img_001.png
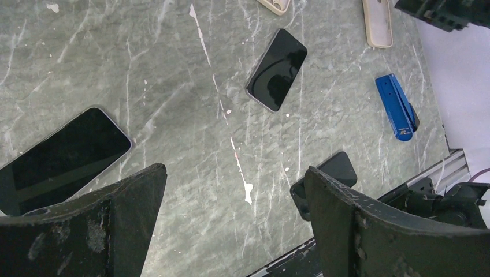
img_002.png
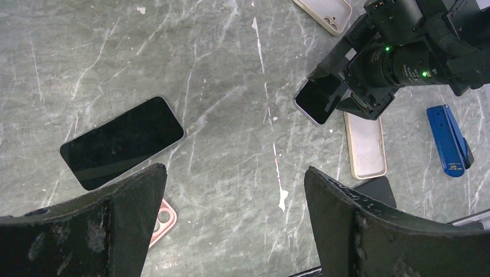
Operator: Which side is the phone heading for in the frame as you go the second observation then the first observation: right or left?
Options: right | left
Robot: right
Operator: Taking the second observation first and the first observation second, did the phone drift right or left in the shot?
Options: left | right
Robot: right
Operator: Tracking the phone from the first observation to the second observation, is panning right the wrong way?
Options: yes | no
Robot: yes
